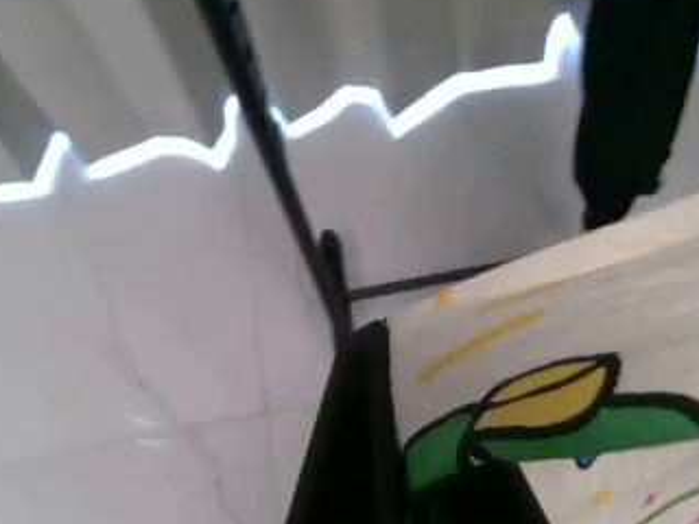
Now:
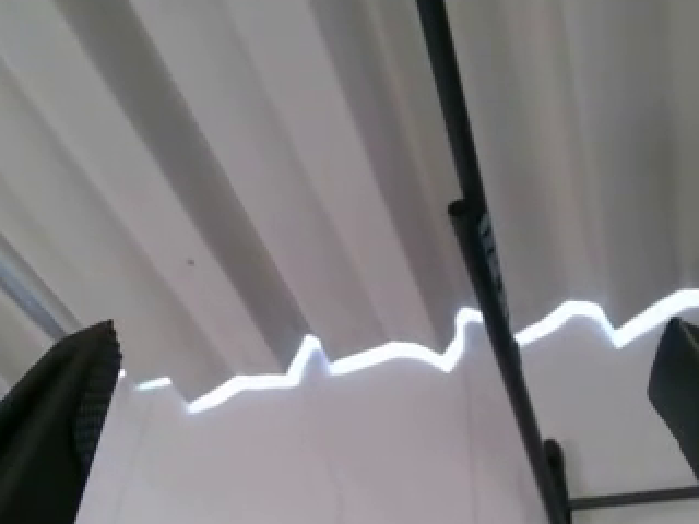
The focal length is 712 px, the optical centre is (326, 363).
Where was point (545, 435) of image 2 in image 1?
[318, 226]
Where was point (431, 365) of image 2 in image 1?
[202, 162]
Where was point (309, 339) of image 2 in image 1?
[56, 138]
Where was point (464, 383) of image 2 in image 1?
[239, 179]
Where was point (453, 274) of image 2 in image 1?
[215, 52]
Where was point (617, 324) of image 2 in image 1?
[394, 111]
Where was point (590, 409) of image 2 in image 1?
[366, 200]
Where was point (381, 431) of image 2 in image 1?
[150, 236]
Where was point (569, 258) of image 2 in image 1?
[343, 39]
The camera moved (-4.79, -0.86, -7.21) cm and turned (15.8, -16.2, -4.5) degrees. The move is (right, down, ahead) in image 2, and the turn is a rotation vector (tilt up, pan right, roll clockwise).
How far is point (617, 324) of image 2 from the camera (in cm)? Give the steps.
In image 1: (394, 111)
Lens distortion: small
Without the rotation = (394, 111) rotated by (-15.8, 16.2, 4.5) degrees = (612, 322)
Parallax in x = 612 - 617 = -5 px, too small to triangulate
Depth by eye: about 135.9 cm
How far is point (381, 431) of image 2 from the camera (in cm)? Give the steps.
In image 1: (150, 236)
Lens distortion: small
Without the rotation = (150, 236) rotated by (-15.8, 16.2, 4.5) degrees = (359, 431)
Parallax in x = 359 - 381 = -22 px
Pixels from centre = 359 - 326 = 33 px
Depth = (focal length * move right - pixels from centre * move ahead) / parallax = (712 * (-4.79) - 33 * (-7.21)) / (-22) = (-3410.48 - (-237.93)) / (-22) = -3172.55 / (-22) = 144.2 cm
